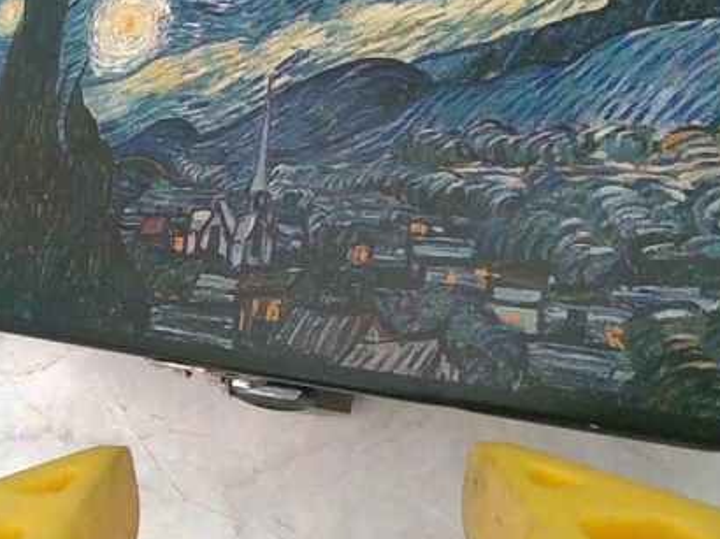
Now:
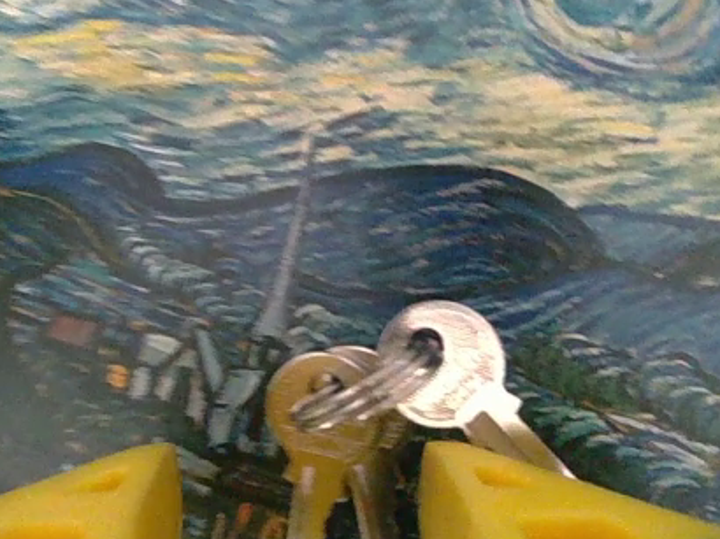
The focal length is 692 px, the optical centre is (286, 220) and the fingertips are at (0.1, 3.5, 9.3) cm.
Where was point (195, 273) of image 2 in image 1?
[216, 169]
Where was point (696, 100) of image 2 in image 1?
out of view
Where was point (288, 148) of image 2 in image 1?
[258, 86]
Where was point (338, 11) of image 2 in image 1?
[274, 11]
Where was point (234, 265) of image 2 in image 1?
[236, 158]
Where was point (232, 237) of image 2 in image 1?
[234, 143]
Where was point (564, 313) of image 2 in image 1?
[416, 120]
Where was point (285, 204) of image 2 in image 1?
[259, 116]
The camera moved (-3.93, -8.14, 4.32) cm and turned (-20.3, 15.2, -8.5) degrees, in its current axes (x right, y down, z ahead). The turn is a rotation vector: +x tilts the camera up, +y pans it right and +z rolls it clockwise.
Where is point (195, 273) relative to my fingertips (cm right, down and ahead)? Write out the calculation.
In image 1: (216, 169)
Lens distortion: small
Corrected for the turn = (216, 169) rotated by (20.3, -15.2, 8.5) degrees = (32, -137)
Shift in y = -137 - 273 = -410 px
Pixels from centre = -137 - 220 = -357 px
Depth = (focal length · move down - pixels from centre · move ahead) / shift = (692 · (-8.14) - (-357) · 4.32) / (-410) = (-5632.88 - (-1542.24)) / (-410) = -4090.64 / (-410) = 10.0 cm
Right of the camera = (x - centre x) · depth / focal length = (195 - 286) · 10.0 / 692 = -1.3 cm
Down from the camera = (y - centre y) · depth / focal length = (273 - 220) · 10.0 / 692 = 0.8 cm
Offset = (right, down, depth) - fingertips = (-1.3, 0.8, 10.0) - (0.1, 3.5, 9.3) = (-1.4, -2.7, 0.7) cm
Between the fingers? no
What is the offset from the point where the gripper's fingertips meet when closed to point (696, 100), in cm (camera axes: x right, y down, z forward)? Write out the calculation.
In image 1: out of view, so can't triangulate
Depth by eye ≈ 8.5 cm
Right of the camera = (x - centre x) · depth / focal length = (696 - 286) · 8.5 / 692 = 5.0 cm
Down from the camera = (y - centre y) · depth / focal length = (100 - 220) · 8.5 / 692 = -1.5 cm
Offset = (right, down, depth) - fingertips = (5.0, -1.5, 8.5) - (0.1, 3.5, 9.3) = (4.9, -5.0, -0.8) cm
Between the fingers? no
